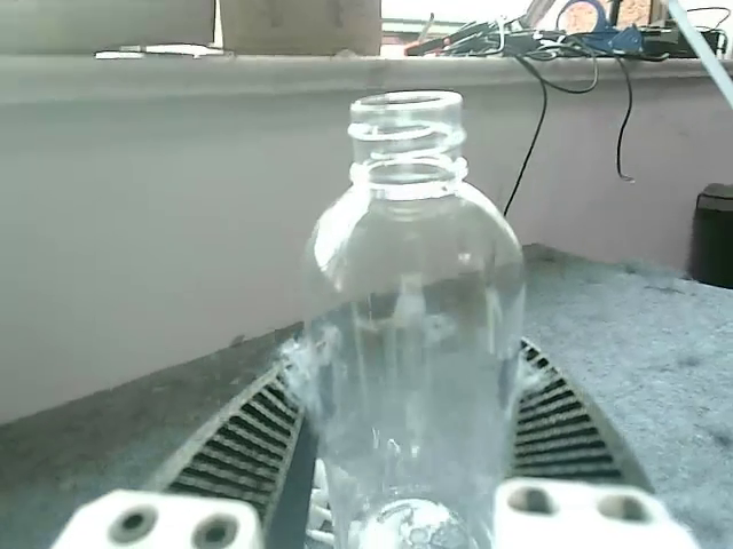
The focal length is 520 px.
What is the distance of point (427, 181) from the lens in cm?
10.0

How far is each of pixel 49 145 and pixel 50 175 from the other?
2.2 cm

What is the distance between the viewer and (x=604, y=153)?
2.645 ft

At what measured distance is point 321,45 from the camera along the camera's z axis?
52.8cm

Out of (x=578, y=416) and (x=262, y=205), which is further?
(x=262, y=205)

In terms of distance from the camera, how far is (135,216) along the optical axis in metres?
0.44

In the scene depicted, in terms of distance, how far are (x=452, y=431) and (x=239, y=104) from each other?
0.42 meters

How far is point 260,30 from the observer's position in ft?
1.61

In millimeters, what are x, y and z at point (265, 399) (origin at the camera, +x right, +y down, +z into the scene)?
(-21, 27, 109)

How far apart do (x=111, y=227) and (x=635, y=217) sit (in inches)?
33.25

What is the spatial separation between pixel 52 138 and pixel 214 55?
0.446 ft

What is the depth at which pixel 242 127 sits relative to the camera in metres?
0.47

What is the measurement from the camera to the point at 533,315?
0.57 metres

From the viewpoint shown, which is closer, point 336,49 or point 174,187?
point 174,187

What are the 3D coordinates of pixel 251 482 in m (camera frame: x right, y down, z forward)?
(-0.020, 0.037, 0.091)

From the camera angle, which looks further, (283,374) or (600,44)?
(600,44)

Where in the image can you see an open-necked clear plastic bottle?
(414, 344)

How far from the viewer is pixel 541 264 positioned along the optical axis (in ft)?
2.40
